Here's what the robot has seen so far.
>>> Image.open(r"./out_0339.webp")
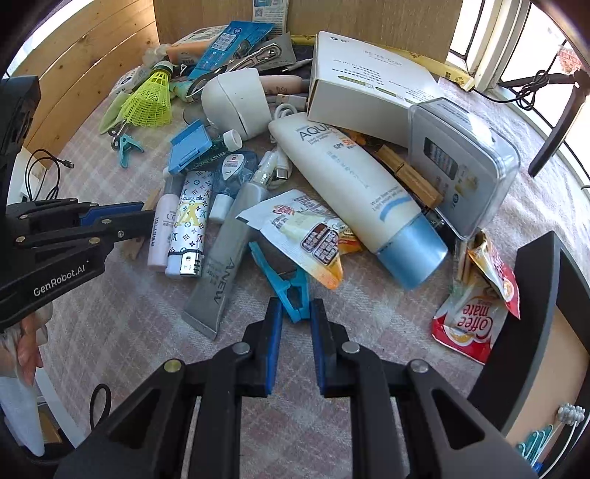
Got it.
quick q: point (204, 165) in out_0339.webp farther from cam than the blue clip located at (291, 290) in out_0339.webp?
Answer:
Yep
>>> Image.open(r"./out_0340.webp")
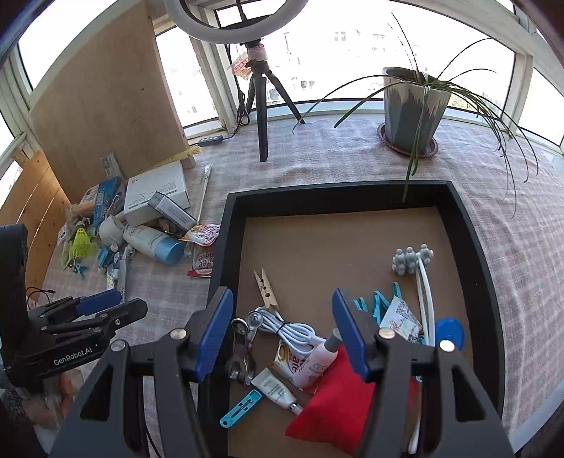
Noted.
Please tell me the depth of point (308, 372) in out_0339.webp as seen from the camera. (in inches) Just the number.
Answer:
4.5
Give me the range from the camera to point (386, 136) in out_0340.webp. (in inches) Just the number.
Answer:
14.6
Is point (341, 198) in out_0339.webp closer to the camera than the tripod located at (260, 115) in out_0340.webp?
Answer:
Yep
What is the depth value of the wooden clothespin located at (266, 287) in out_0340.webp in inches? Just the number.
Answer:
9.2
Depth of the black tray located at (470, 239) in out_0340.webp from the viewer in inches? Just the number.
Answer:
7.5
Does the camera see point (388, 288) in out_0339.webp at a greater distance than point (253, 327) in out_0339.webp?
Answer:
Yep
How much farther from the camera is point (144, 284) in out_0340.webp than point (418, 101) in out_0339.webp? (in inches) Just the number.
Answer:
6.5
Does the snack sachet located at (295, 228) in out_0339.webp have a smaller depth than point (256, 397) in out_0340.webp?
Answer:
Yep
